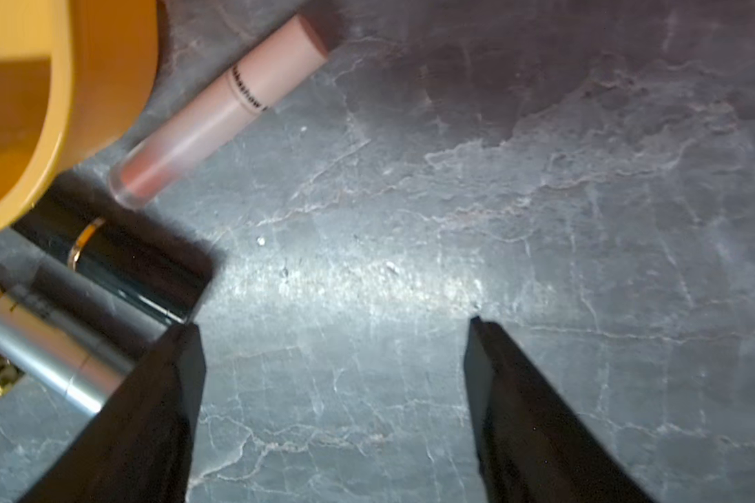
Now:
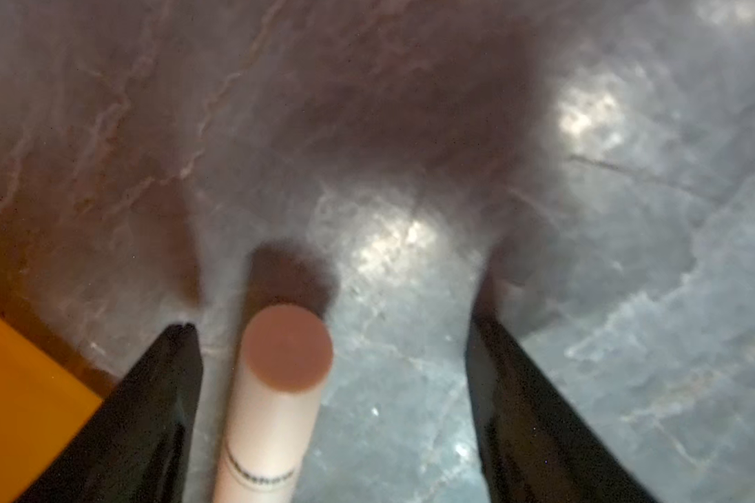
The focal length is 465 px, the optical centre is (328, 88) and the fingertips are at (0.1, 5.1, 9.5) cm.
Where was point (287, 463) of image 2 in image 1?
[267, 90]
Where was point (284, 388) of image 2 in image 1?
[311, 40]
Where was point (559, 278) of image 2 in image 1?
[450, 106]
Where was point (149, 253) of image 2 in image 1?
out of view
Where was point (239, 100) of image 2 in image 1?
out of view
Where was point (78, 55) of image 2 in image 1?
out of view
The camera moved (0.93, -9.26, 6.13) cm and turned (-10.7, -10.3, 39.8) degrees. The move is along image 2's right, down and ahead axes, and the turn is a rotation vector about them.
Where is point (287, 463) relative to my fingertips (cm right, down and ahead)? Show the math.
Same point in image 1: (267, 90)
Lens distortion: small
Corrected for the turn = (267, 90) rotated by (10.7, 10.3, -39.8) degrees = (331, 20)
Disparity in y = 20 − 463 = -443 px
Pixels from centre = 20 − 88 = -68 px
Depth = (focal length × move down − pixels from centre × move ahead) ÷ disparity = (465 × (-9.26) − (-68) × 6.13) ÷ (-443) = (-4305.9 − (-416.84)) ÷ (-443) = -3889.06 ÷ (-443) = 8.8 cm
Right of the camera ≈ -0.8 cm
Down from the camera ≈ 6.6 cm
Offset = (right, down, depth) − fingertips = (-0.8, 6.6, 8.8) − (0.1, 5.1, 9.5) = (-0.9, 1.5, -0.7) cm
Between the fingers? maybe
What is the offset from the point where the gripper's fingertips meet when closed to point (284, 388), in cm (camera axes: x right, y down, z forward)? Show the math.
Same point in image 1: (311, 40)
Lens distortion: small
Corrected for the turn = (311, 40) rotated by (10.7, 10.3, -39.8) degrees = (331, -49)
Disparity in y = -49 − 388 = -437 px
Pixels from centre = -49 − 88 = -137 px
Depth = (focal length × move down − pixels from centre × move ahead) ÷ disparity = (465 × (-9.26) − (-137) × 6.13) ÷ (-437) = (-4305.9 − (-839.81)) ÷ (-437) = -3466.09 ÷ (-437) = 7.9 cm
Right of the camera ≈ -0.8 cm
Down from the camera ≈ 4.8 cm
Offset = (right, down, depth) − fingertips = (-0.8, 4.8, 7.9) − (0.1, 5.1, 9.5) = (-0.9, -0.3, -1.6) cm
Between the fingers? yes
